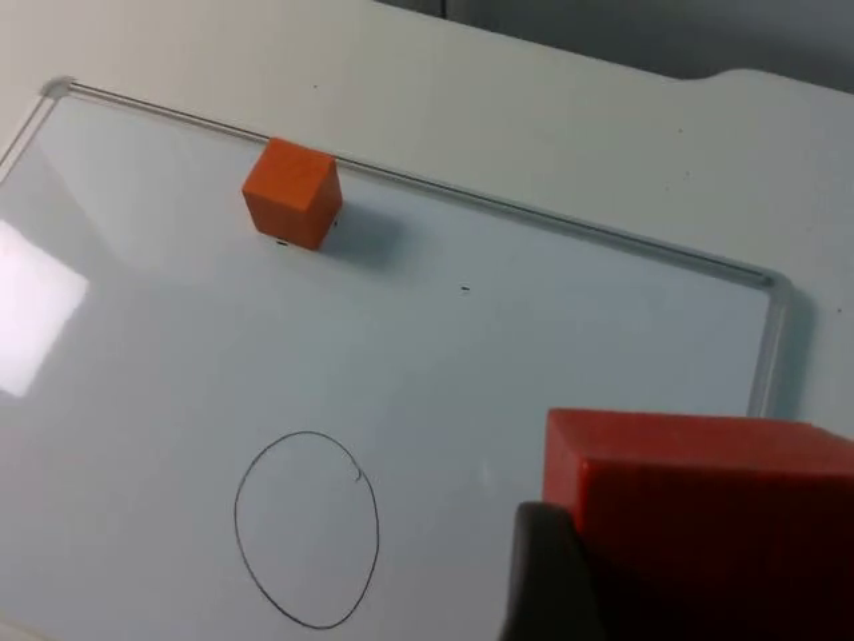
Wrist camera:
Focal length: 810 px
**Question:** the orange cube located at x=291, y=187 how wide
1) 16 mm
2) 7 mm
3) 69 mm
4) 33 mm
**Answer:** 3) 69 mm

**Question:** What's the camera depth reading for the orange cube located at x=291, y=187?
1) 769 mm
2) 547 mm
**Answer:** 2) 547 mm

